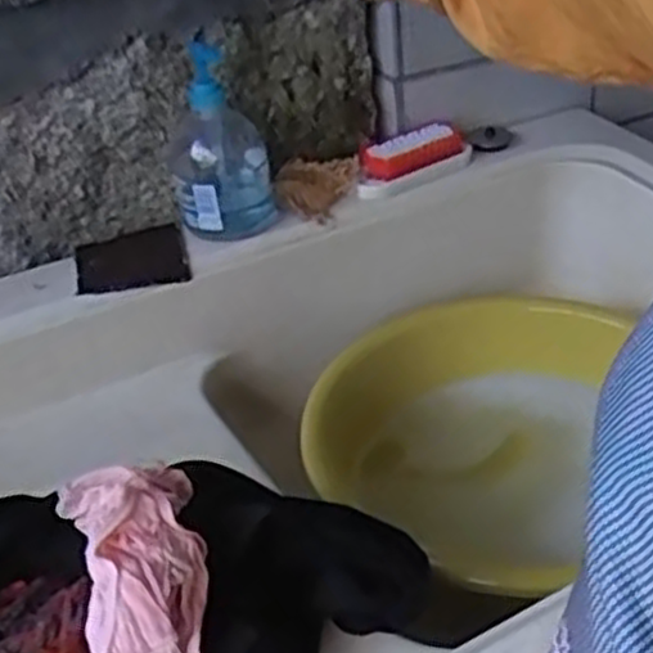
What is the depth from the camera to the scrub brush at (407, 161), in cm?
91.0
